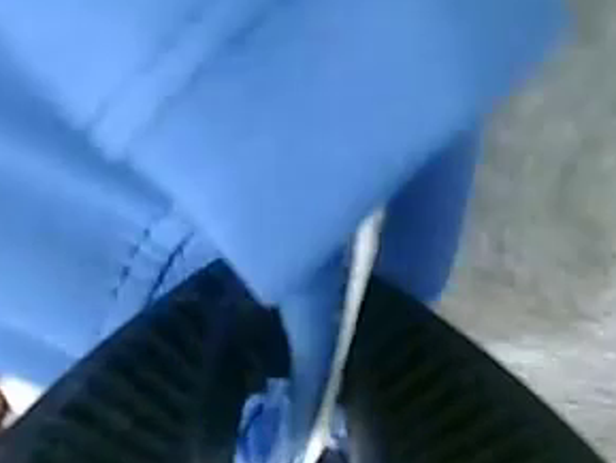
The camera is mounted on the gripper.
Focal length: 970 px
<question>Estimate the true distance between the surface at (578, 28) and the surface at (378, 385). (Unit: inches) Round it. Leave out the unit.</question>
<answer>2</answer>
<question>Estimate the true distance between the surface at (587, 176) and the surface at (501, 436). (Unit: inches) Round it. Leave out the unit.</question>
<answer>2</answer>
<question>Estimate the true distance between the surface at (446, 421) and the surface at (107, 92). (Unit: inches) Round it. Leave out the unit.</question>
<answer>2</answer>
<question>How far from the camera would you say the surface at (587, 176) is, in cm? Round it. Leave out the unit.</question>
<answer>14</answer>
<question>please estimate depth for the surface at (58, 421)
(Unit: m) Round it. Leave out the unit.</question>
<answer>0.10</answer>
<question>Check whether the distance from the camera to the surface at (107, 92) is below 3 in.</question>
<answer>No.</answer>
